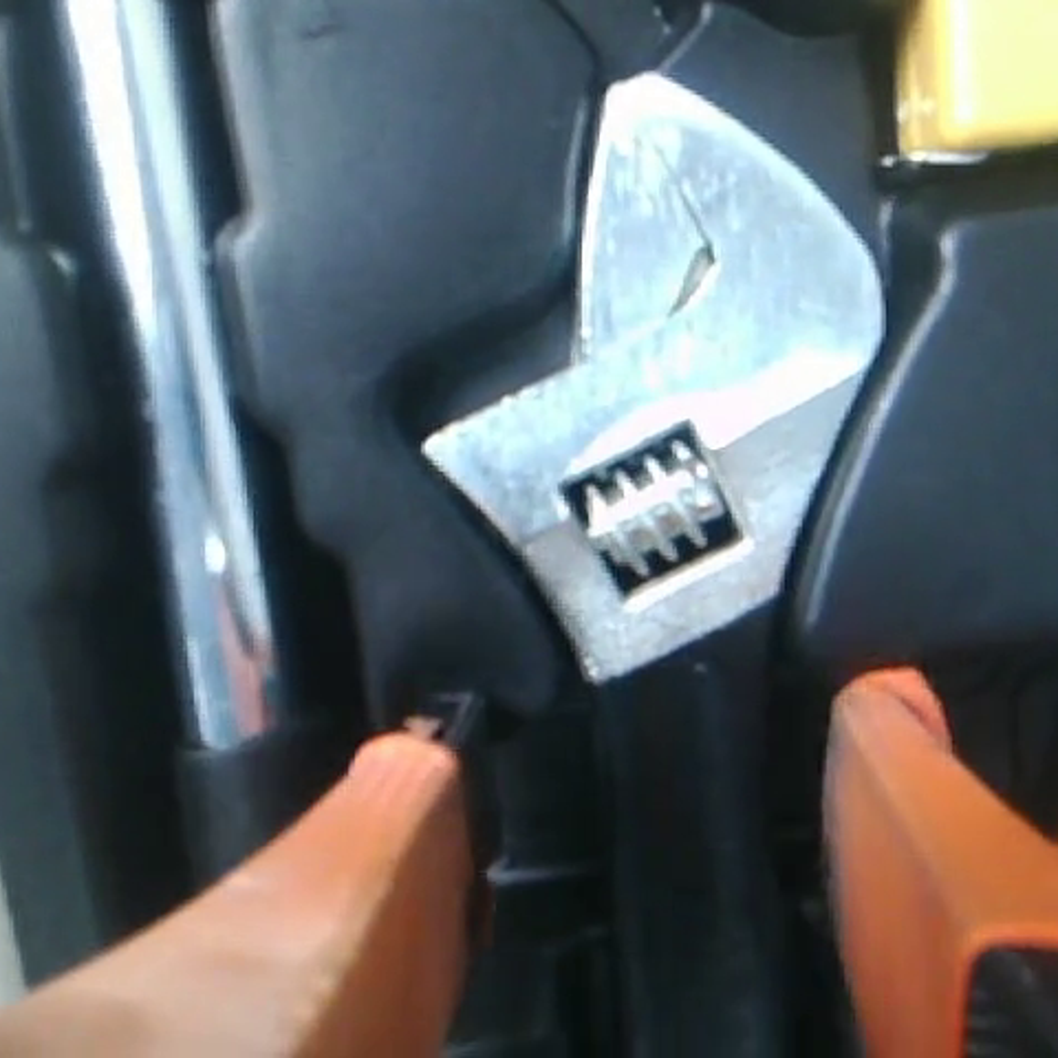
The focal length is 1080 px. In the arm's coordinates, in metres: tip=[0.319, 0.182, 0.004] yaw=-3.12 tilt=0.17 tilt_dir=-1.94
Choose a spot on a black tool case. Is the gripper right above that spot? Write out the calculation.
Black tool case: at (395, 144)
Where the gripper would land: (663, 765)
Gap right in the picture ≈ -0.028 m
Gap up in the picture ≈ 0.066 m
Picture right, in the arm's axes = (cos(yaw), sin(yaw)) = (cos(-3.12), sin(-3.12)) = (-1.000, -0.022)
Picture up, in the arm's axes = (-sin(yaw), cos(yaw)) = (0.022, -1.000)
Move = gap right * picture right + gap up * picture up = -0.028 * (-1.000, -0.022) + 0.066 * (0.022, -1.000) = (0.029, -0.065) m
New position = tip + move = (0.319, 0.182) + (0.029, -0.065) = (0.348, 0.117) m
Length of the move = sqrt(0.029^2 + (-0.065)^2) = 0.071 m
Lined up (within 0.02 m)? 0.071 >= 0.02, so no
